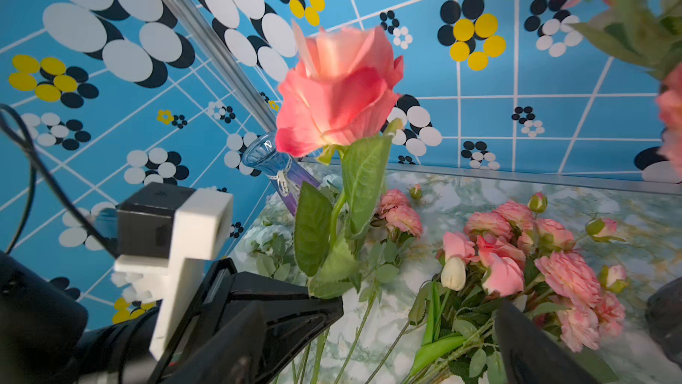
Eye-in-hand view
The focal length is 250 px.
Prompt: How big is the gap between the gripper tips and the bud at (x=455, y=272)? A rough figure will do. Don't use digits.
Response: Thirty-one centimetres.

Prompt: How big is the gap between the gripper tips and the stem at (x=372, y=296)? A rough figure will do. Don't use digits.
Response: Forty centimetres.

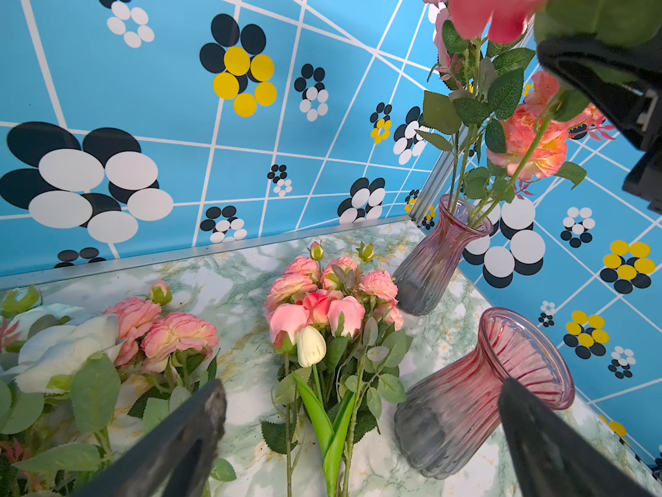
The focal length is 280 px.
Prompt: How big is the gap between the gripper tips and the cream tulip bud at (x=311, y=346)? A rough figure will do. Don't use digits.
Response: Twenty-eight centimetres.

Prompt: How big is the gap between the gripper tips and the ribbed pink vase at (x=447, y=417)? A rough figure will do. Don't use digits.
Response: Twenty-nine centimetres.

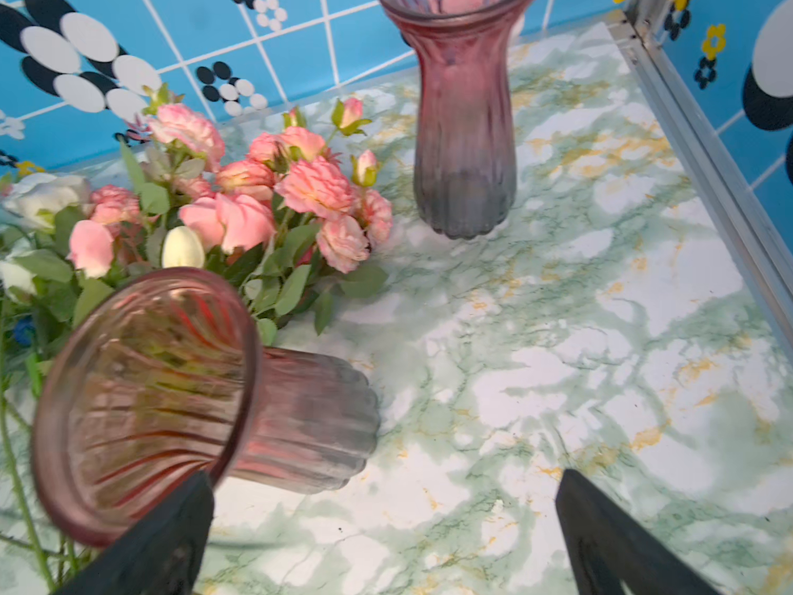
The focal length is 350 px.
Prompt: How big is the gap between the gripper tips and the vase at (x=455, y=18)? A rough figure will do. Don't use digits.
Response: Twenty-one centimetres.

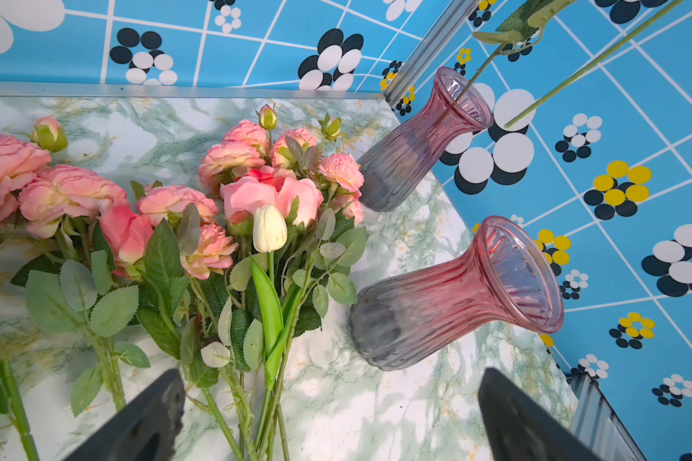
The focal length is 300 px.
Prompt: How big is the gap between the gripper tips and the broad green leaf at (x=111, y=315)? A rough figure will do. Don't use digits.
Response: Twenty-four centimetres.

